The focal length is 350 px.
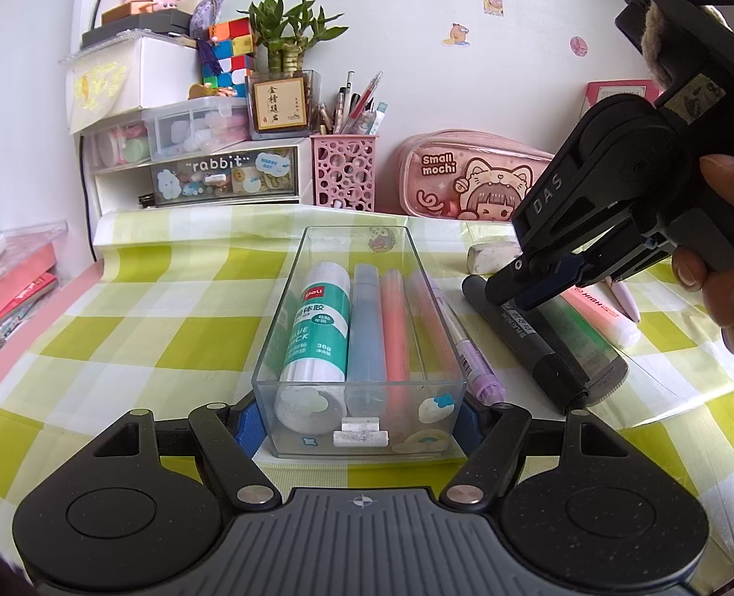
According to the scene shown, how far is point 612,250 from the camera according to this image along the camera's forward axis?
0.153 metres

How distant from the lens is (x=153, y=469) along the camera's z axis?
59 mm

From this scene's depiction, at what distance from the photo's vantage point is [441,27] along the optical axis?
1.137ft

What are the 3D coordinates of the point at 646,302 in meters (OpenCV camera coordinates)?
(0.254, 0.002, 0.249)

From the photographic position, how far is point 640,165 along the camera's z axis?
8.7 cm

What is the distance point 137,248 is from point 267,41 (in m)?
0.257

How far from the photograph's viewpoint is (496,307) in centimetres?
20.5

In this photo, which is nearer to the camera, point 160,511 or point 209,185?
point 160,511

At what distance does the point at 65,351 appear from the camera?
17.6 cm

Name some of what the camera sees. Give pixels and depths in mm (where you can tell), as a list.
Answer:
- glue stick (315, 329): 157 mm
- blue marker (365, 329)
- orange highlighter (395, 329)
- clear plastic box (354, 231)
- lilac pen (472, 362)

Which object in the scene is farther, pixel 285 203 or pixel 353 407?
pixel 285 203

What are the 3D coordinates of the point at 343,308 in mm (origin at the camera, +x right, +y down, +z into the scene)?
(-12, 6, 180)

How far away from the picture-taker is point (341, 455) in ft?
0.422

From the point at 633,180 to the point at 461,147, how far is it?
0.276 m

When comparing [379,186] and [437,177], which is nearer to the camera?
[437,177]

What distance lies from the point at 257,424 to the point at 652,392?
21.2 centimetres

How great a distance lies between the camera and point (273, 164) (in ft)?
0.936

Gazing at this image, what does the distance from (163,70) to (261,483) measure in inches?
13.46
